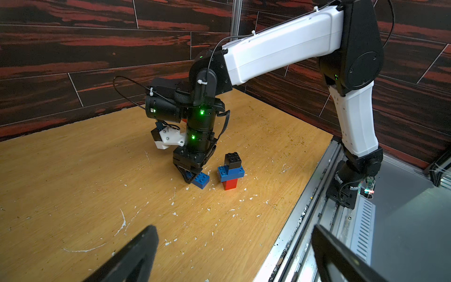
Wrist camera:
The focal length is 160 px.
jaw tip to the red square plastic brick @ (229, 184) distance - 13 inches
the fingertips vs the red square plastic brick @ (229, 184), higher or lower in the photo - lower
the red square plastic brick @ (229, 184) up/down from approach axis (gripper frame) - 8 inches down
